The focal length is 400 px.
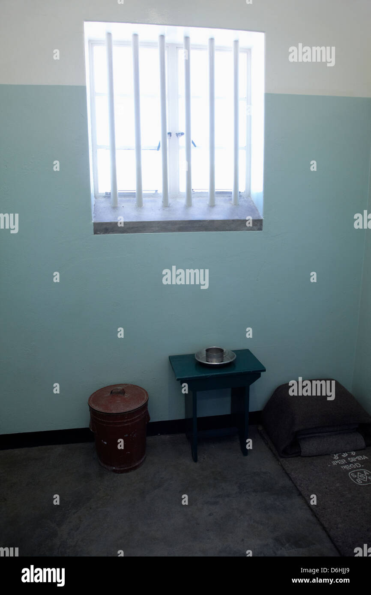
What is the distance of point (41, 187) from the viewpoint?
2.72 meters

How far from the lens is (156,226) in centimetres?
290

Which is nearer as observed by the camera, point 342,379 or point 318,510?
point 318,510

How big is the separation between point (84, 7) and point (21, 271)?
68.9 inches

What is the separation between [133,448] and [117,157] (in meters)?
2.14

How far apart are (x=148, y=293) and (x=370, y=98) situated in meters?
2.19

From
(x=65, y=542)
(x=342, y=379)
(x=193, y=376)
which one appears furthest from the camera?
(x=342, y=379)

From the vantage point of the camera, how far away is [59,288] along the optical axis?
113 inches

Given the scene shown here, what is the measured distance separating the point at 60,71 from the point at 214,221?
4.59ft

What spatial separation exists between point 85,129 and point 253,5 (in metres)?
1.42

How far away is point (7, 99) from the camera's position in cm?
259

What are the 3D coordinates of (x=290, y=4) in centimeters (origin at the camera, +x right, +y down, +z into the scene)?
(72, -202, 279)

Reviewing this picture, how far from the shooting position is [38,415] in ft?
9.85

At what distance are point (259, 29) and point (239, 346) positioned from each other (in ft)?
7.46

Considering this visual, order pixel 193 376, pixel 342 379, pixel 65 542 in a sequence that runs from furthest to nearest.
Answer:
1. pixel 342 379
2. pixel 193 376
3. pixel 65 542

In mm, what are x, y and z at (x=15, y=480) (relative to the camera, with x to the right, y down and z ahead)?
(-1131, 1217, 2684)

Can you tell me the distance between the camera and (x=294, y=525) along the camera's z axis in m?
2.27

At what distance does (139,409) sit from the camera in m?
2.74

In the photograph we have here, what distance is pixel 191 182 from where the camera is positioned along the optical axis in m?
3.05

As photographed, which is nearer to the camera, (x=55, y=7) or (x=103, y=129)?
(x=55, y=7)

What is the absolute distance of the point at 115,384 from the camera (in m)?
3.06
